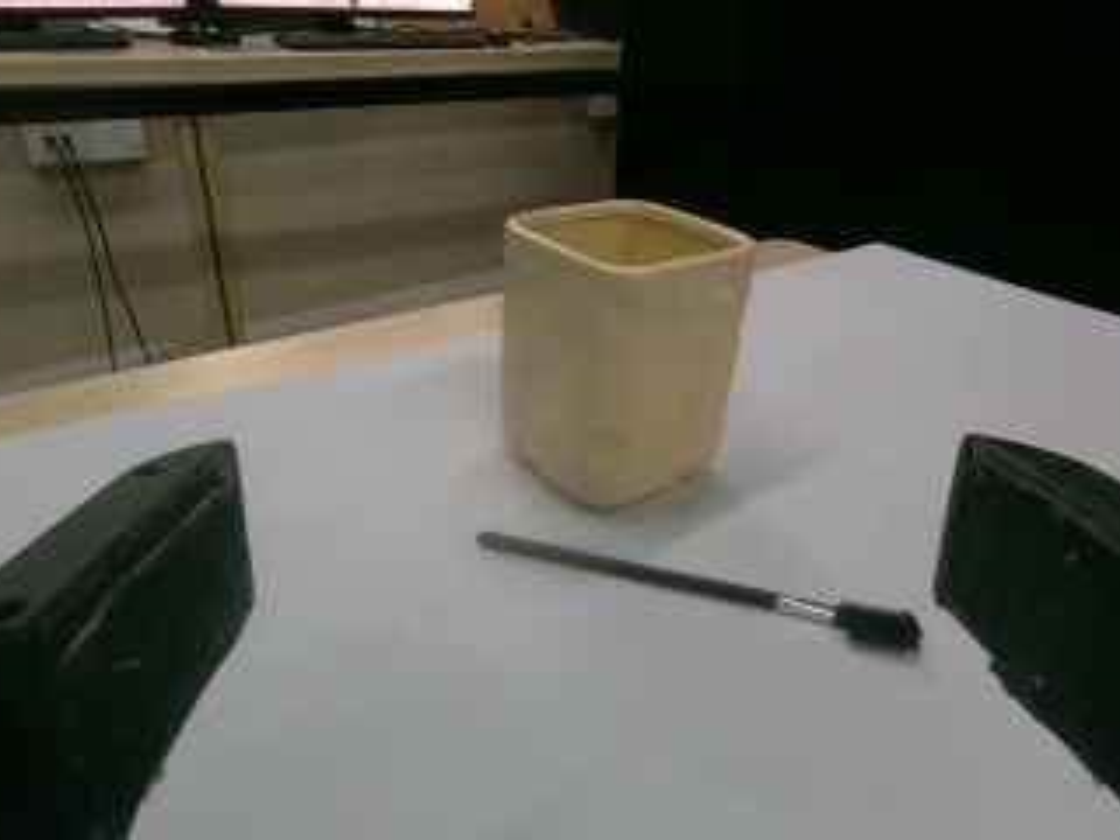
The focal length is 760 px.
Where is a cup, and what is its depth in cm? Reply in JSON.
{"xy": [628, 271], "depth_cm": 26.4}
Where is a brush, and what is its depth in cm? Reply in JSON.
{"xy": [880, 628], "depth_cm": 26.5}
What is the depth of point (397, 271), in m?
1.649
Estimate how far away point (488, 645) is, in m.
0.256
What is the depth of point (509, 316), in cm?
31.6
